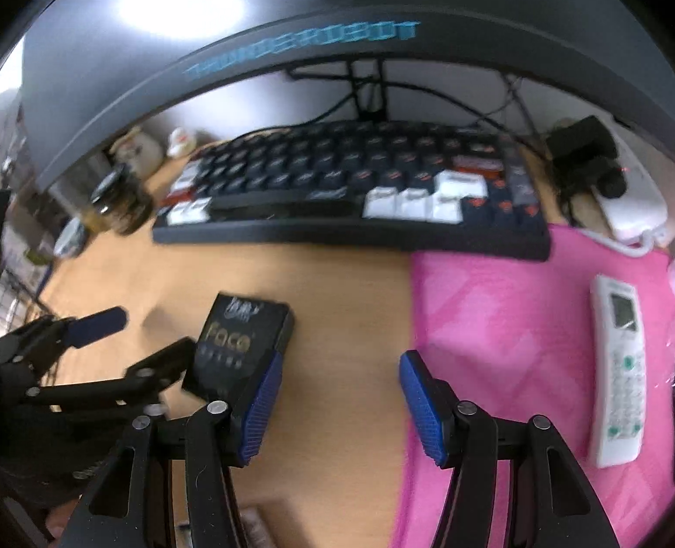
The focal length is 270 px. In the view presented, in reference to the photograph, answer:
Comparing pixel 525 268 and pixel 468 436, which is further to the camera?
pixel 525 268

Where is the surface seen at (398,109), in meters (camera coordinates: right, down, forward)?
(0.060, -0.164, 0.226)

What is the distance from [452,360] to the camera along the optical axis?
0.392 feet

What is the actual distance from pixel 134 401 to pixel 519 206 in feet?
0.736

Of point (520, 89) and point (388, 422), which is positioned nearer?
point (388, 422)

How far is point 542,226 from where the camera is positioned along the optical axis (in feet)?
0.405

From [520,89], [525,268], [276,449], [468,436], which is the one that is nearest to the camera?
[468,436]

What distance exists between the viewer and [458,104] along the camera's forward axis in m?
0.200

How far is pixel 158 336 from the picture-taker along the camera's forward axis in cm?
15.8

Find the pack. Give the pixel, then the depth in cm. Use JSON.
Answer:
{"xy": [240, 345], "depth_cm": 12.6}

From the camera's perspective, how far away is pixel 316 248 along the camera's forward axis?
0.173 meters

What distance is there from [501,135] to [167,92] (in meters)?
0.214

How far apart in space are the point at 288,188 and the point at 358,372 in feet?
0.398

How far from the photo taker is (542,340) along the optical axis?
0.113 meters

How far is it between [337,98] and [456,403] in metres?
0.280

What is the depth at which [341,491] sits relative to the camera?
0.316ft

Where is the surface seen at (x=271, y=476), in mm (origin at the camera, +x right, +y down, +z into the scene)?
(-33, 101, 104)

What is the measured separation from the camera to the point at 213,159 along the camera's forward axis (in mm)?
212
